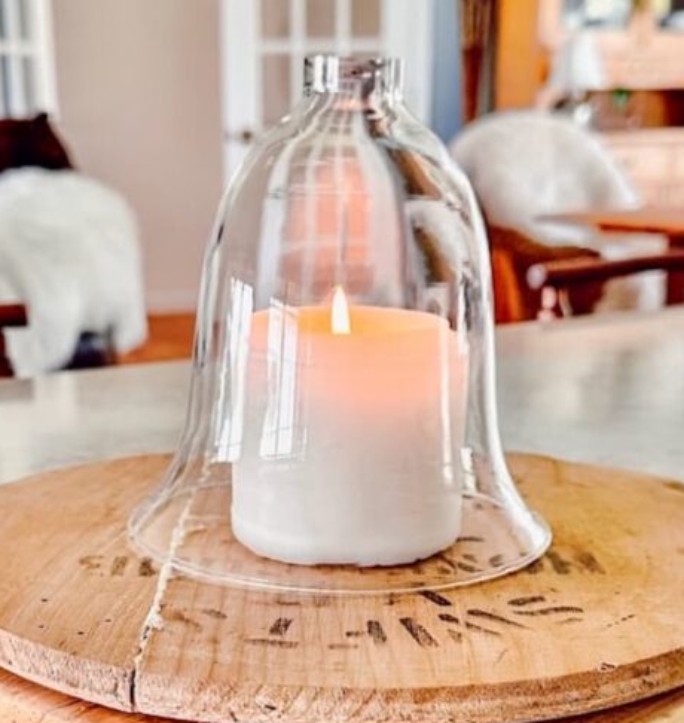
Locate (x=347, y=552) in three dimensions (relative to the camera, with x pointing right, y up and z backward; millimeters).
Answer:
(2, -71, -506)

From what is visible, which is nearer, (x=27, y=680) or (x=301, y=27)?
(x=27, y=680)

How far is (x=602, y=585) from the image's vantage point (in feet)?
1.63

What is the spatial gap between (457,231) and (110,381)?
487mm

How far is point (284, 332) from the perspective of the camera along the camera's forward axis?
54 centimetres

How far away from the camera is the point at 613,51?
5700 millimetres

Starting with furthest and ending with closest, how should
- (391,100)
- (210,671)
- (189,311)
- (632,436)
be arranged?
(189,311)
(632,436)
(391,100)
(210,671)

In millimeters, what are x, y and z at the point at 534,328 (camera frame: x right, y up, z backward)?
(177, 30, -1277)

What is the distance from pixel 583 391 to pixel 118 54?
17.1ft

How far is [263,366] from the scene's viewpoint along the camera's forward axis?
1.78 feet

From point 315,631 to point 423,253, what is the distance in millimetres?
251

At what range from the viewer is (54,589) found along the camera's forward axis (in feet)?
1.58

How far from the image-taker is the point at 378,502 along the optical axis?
1.67 feet

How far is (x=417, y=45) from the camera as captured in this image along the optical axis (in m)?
5.55

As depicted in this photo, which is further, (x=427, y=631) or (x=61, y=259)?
(x=61, y=259)

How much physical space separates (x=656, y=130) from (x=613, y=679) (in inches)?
229

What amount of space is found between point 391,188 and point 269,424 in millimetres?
179

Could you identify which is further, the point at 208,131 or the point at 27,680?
the point at 208,131

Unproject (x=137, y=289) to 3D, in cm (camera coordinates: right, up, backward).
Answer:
(-42, 15, -284)

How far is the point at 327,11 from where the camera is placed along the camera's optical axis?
18.0ft

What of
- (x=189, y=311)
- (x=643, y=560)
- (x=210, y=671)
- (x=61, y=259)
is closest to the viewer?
(x=210, y=671)

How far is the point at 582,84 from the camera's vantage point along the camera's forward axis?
5.30 meters

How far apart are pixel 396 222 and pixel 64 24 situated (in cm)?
551
